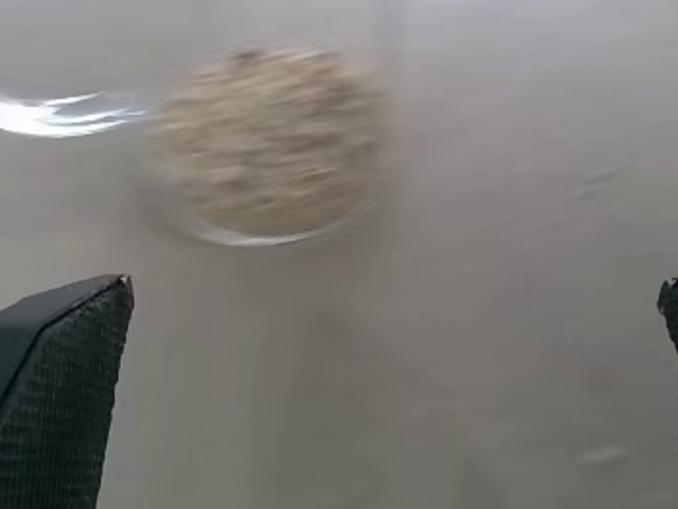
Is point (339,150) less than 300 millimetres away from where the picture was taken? Yes.
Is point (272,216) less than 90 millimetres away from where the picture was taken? No.
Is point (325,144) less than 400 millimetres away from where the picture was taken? Yes.
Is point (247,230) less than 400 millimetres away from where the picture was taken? Yes.
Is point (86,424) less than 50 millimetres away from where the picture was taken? No.
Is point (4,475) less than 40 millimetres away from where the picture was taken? No.
